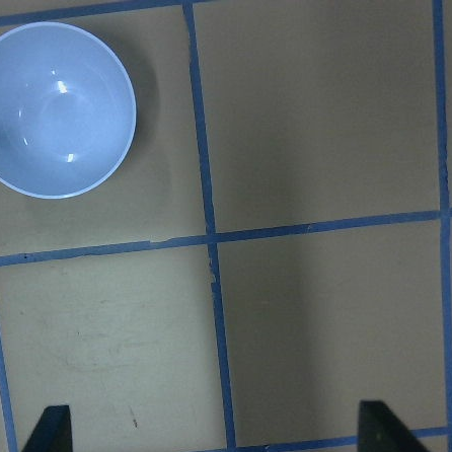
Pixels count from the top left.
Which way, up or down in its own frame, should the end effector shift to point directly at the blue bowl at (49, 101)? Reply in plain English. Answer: In the end effector's frame, pointing straight at the blue bowl at (49, 101) requires the gripper to move up.
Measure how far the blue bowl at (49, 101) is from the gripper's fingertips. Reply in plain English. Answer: The gap between the jaw tips and the blue bowl at (49, 101) is about 38.9 centimetres.
